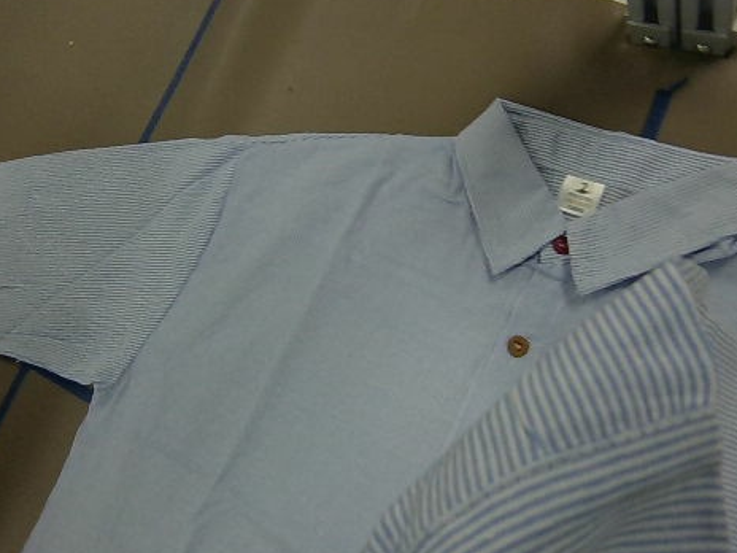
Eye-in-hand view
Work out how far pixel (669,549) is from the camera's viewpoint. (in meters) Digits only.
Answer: 0.156
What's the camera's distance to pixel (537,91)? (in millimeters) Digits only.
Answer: 504
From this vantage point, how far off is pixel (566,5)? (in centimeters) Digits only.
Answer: 51.6
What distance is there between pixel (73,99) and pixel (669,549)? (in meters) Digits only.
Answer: 0.669
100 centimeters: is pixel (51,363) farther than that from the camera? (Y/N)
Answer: N
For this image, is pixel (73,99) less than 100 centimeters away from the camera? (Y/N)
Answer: Y
